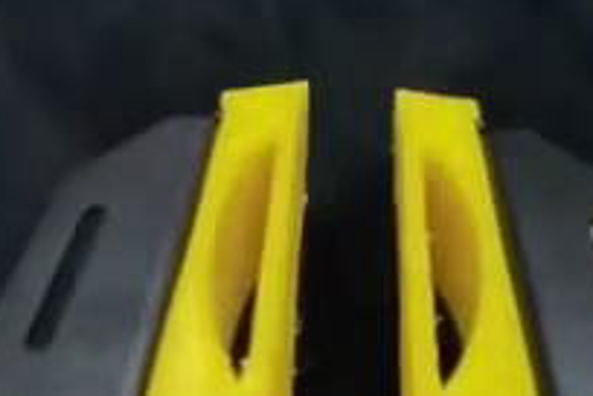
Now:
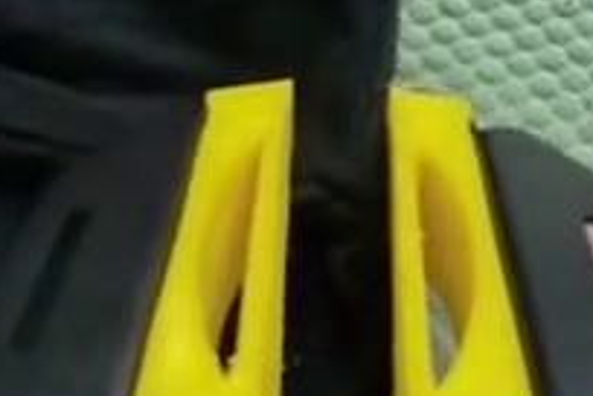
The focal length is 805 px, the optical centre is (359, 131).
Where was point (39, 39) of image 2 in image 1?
out of view
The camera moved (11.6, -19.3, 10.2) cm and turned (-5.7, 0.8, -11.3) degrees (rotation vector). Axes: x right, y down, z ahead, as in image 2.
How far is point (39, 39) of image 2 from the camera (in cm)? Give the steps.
Same point in image 1: out of view, so can't triangulate
Depth by eye ≈ 19.2 cm
